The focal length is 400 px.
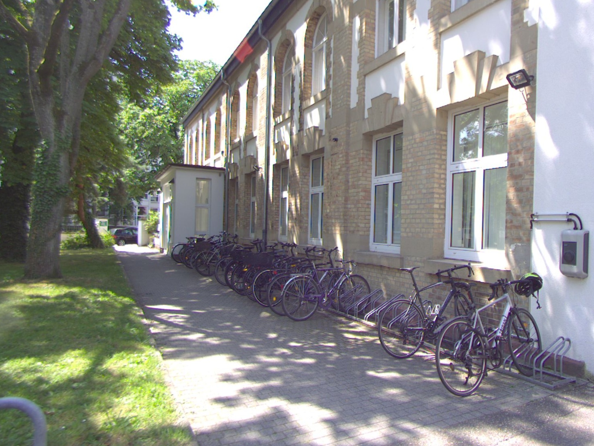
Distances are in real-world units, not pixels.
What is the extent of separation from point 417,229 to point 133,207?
59.5 metres

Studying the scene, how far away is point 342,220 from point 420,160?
98.9 inches

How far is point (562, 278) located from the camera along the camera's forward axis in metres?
4.06

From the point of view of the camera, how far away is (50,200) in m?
9.02

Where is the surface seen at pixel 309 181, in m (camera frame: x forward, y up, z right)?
(10.69, 1.06, 0.36)

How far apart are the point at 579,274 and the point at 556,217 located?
0.65m

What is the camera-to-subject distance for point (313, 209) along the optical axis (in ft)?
35.6

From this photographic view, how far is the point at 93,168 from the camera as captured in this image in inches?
758

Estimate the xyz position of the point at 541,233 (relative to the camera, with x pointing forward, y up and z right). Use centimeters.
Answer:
(430, -11, 278)

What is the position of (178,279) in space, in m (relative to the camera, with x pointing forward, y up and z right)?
(10.95, -1.44, -3.09)

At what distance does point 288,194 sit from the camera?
11075 mm

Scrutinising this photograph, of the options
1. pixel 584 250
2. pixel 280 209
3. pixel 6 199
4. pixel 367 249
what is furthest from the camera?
pixel 6 199

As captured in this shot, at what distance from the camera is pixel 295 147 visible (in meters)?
10.7

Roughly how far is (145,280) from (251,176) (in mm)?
5866

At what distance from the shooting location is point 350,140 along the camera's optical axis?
27.0 feet

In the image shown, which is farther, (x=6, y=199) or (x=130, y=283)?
(x=6, y=199)

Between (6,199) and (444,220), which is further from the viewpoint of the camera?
(6,199)

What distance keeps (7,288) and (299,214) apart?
6.14m

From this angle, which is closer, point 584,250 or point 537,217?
point 584,250

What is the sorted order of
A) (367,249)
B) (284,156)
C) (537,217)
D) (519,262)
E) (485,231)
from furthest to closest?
(284,156) → (367,249) → (485,231) → (519,262) → (537,217)

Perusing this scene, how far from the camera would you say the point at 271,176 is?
12.6 m

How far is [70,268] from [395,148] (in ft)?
29.9

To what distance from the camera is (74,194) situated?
71.8 ft
